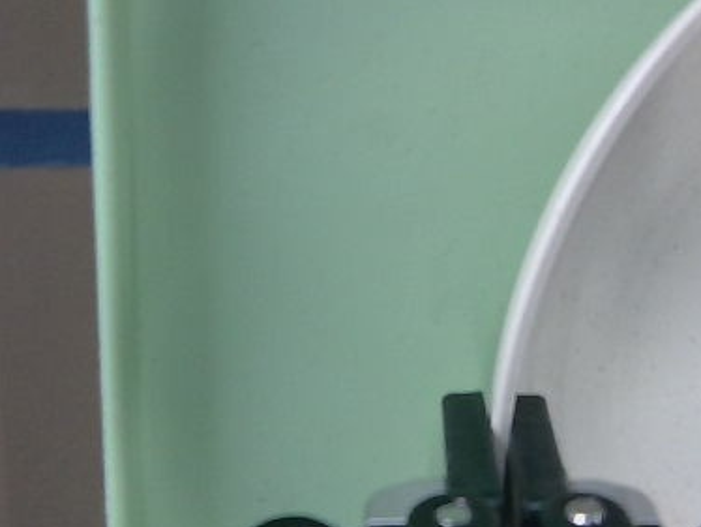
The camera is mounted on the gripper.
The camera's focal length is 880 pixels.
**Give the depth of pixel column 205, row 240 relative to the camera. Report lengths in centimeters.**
Pixel column 205, row 240 sits about 17.1 centimeters away.

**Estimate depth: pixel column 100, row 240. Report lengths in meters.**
Somewhere near 0.165 meters.

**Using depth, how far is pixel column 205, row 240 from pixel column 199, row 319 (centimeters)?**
Looks like 1.6 centimeters.

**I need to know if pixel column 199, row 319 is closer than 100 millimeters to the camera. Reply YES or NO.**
NO

